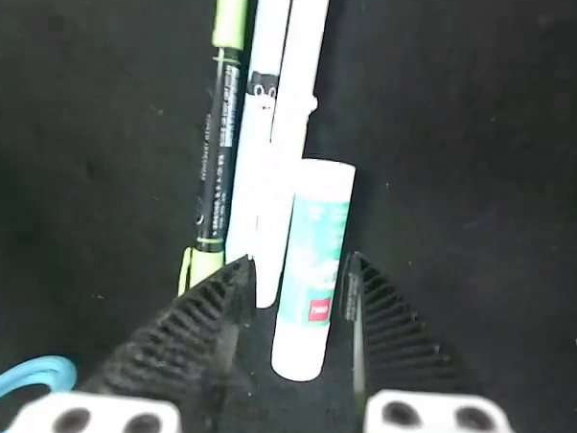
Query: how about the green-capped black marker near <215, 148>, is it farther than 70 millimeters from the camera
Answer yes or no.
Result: Yes.
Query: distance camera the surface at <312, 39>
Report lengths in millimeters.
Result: Roughly 149 millimeters.
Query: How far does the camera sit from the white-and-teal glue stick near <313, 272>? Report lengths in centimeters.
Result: Roughly 15.8 centimeters.
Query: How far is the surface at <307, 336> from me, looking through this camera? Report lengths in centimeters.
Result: Roughly 16.6 centimeters.
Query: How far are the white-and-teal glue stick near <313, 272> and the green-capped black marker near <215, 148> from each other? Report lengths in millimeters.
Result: Roughly 58 millimeters.
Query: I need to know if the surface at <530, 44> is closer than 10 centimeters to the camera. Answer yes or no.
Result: No.
